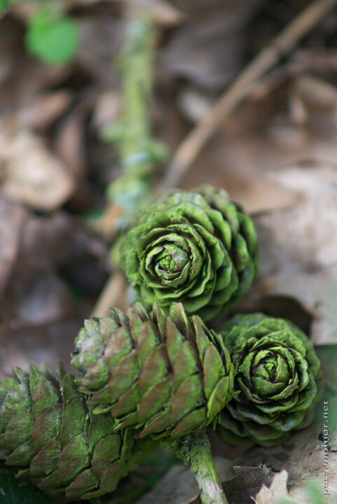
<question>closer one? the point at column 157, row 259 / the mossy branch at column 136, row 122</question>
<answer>The point at column 157, row 259.</answer>
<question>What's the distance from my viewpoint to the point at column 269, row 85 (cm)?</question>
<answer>17.5 centimetres.</answer>
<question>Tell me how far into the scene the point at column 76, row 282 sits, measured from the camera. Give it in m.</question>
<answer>0.167 metres.</answer>
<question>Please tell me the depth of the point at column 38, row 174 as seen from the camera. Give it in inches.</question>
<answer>7.0 inches.</answer>
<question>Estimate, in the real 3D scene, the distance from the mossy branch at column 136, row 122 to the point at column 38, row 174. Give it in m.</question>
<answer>0.027 metres.</answer>
